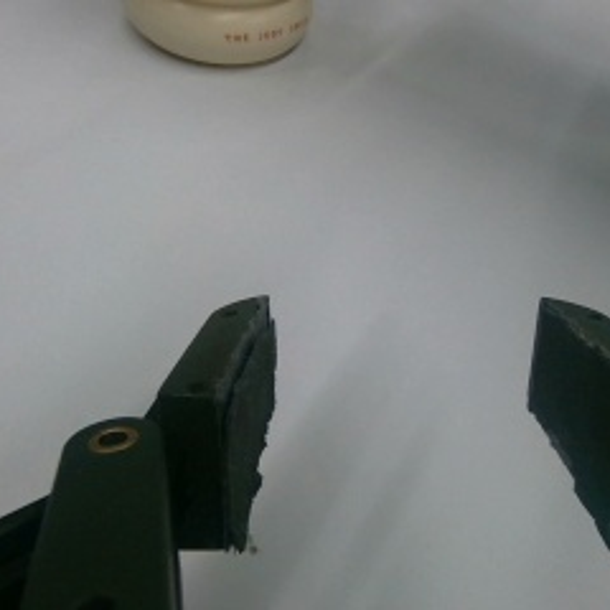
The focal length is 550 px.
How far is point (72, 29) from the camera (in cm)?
29.3
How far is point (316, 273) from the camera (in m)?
0.225
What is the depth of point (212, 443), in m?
0.071
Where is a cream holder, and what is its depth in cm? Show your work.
Position in the image: (227, 31)
Opposite edges: (141, 33), (303, 33)
Apparent size = 303 - 141 = 162 px
Actual size ≈ 8.5 cm
Distance = focal length * actual size / apparent size = 550 * 8.5 / 162 = 28.9 cm
